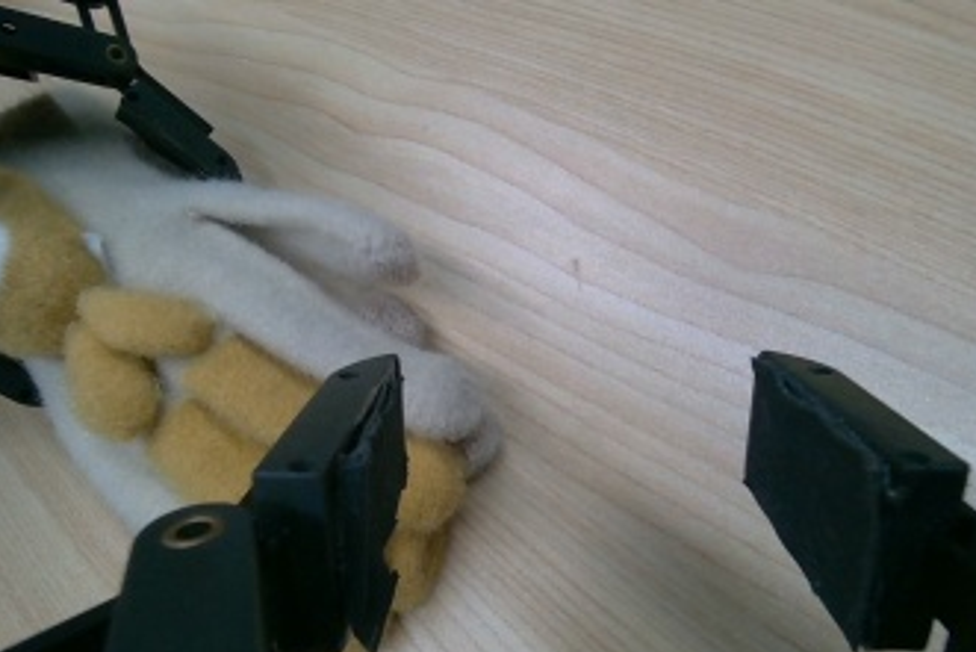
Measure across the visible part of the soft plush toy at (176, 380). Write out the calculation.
Actual size ≈ 8.7 cm
Opposite edges: (125, 518), (249, 186)
Size in pixels = √((249 − 125)² + (518 − 186)²) = 354 px
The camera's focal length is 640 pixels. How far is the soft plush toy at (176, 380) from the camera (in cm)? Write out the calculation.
Distance = focal length × actual size / size in pixels = 640 × 8.7 / 354 = 15.7 cm
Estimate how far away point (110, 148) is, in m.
0.182
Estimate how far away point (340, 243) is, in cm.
15.7
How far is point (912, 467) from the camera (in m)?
0.066
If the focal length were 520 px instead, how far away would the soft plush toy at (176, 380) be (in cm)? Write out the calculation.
Distance = focal length × actual size / size in pixels = 520 × 8.7 / 354 = 12.8 cm
